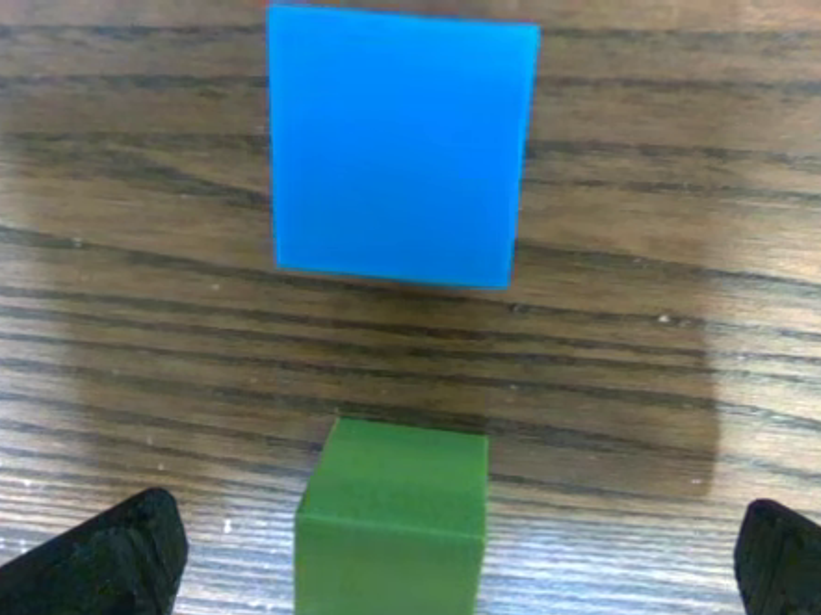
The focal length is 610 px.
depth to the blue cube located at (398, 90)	61 millimeters.
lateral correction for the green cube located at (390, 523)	Left by 9 millimeters.
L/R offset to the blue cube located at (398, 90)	Left by 7 millimeters.
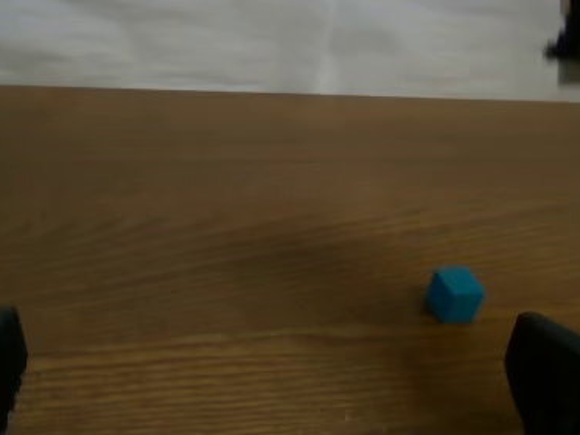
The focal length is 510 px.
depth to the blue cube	342 millimeters.
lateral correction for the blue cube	Right by 126 millimeters.
